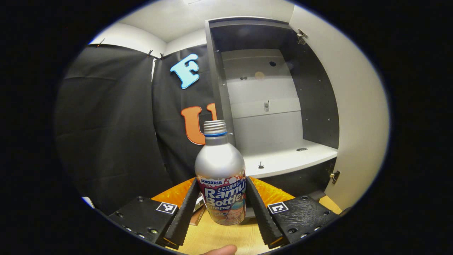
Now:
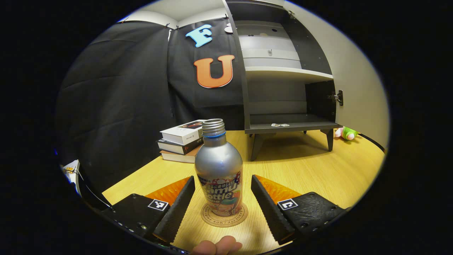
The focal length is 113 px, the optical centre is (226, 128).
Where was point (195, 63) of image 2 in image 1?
[182, 112]
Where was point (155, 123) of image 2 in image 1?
[151, 177]
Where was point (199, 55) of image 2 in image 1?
[186, 101]
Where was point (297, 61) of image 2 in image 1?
[298, 112]
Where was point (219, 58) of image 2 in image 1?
[208, 106]
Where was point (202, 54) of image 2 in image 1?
[189, 99]
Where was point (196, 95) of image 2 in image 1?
[187, 150]
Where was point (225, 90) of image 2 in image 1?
hidden
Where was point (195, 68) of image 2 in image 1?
[183, 120]
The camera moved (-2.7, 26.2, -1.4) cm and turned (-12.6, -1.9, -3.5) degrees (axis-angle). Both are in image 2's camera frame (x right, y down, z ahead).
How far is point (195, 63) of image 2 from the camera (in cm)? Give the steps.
Same point in image 1: (182, 112)
Lens distortion: too large to triangulate
Depth by eye: about 69.5 cm
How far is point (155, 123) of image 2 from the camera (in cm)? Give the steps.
Same point in image 1: (151, 177)
Lens distortion: too large to triangulate
Depth by eye: about 69.4 cm
